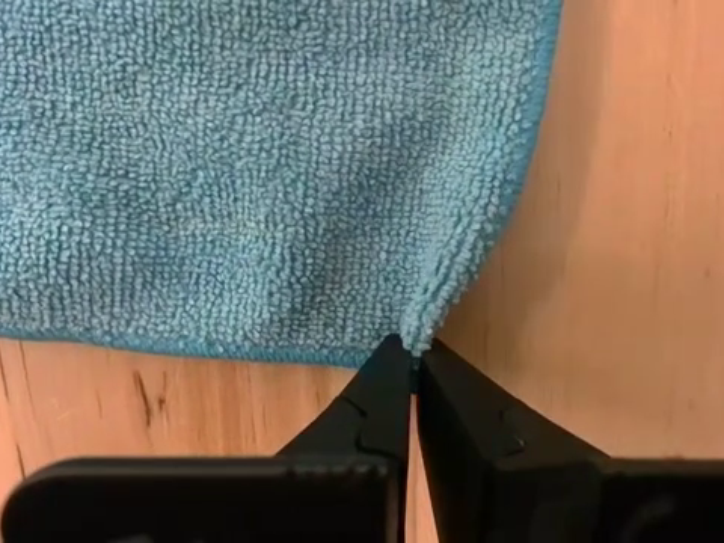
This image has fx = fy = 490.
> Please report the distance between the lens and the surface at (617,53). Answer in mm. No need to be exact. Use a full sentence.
The range from the camera to the surface at (617,53) is 94 mm.
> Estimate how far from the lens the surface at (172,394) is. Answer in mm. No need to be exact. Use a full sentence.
The surface at (172,394) lies at roughly 114 mm from the camera.
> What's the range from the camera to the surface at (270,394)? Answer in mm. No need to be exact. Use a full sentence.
The camera is separated from the surface at (270,394) by 113 mm.
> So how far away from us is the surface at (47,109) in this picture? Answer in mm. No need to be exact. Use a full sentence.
The surface at (47,109) is at a depth of 102 mm.
